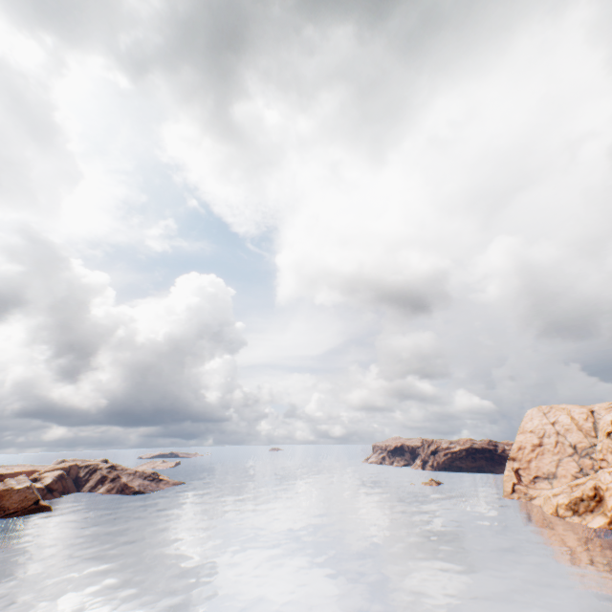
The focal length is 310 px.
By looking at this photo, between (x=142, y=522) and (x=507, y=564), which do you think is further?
(x=142, y=522)

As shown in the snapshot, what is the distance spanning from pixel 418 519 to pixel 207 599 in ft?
178

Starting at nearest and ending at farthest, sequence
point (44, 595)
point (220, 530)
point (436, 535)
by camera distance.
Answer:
point (44, 595) → point (436, 535) → point (220, 530)

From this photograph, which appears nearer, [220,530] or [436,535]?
[436,535]

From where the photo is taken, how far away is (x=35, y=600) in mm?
41188

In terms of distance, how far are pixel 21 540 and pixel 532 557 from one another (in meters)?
99.1

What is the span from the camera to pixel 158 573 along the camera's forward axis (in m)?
48.5

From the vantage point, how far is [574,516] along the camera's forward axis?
72.0m

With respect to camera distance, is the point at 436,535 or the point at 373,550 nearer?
the point at 373,550

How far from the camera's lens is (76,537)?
65.6 metres

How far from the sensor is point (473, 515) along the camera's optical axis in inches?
3039

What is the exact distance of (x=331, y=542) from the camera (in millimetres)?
60406

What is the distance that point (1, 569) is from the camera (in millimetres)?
50719

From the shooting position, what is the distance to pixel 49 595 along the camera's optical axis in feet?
139

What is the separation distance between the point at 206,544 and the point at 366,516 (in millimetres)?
39751

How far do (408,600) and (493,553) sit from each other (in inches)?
988

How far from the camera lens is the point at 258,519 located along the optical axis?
252ft

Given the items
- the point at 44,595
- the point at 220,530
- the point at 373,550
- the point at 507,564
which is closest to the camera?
the point at 44,595

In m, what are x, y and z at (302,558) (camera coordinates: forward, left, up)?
(53.03, 0.58, -43.83)

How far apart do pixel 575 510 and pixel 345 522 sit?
54.4 metres

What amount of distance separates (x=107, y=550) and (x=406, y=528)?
61.3 m

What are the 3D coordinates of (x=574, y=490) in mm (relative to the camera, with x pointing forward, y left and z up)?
(77125, -67605, -46396)

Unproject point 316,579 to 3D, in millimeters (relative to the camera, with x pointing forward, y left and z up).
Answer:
(45750, -1644, -40818)
